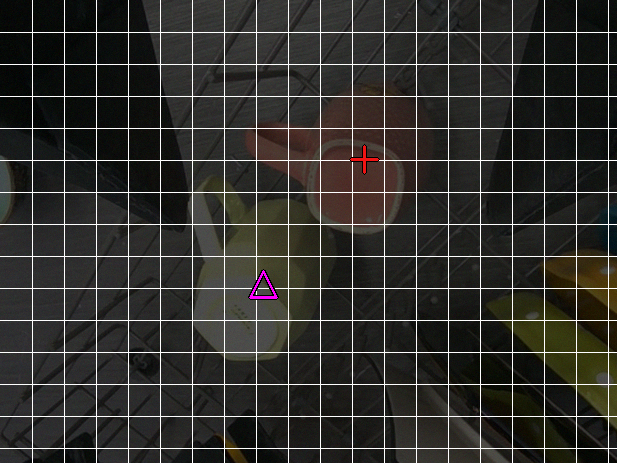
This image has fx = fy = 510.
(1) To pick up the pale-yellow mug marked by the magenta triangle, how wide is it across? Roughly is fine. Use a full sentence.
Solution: To grasp the pale-yellow mug marked by the magenta triangle, the gripper must open about 9cm.
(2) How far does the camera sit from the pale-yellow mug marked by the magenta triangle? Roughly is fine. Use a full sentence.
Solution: From the viewpoint of this photo, the pale-yellow mug marked by the magenta triangle is 30cm away.
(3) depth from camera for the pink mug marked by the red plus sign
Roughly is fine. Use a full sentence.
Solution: The pink mug marked by the red plus sign is at a depth of 26cm.
